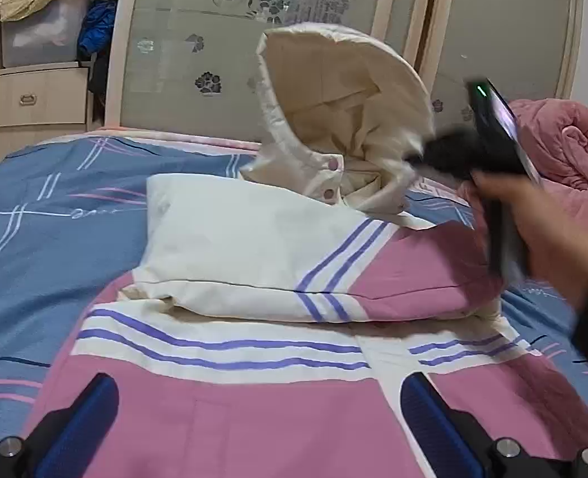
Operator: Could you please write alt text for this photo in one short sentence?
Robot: A white and pink hooded jacket with blue stripes lies on a blue patterned sheet while a hand holds a black device beside it.
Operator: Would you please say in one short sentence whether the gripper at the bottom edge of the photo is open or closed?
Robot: The gripper is open, with its two fingers spread apart.
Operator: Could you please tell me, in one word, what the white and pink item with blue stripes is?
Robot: Jacket
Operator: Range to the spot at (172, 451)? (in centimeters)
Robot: 15.6 cm
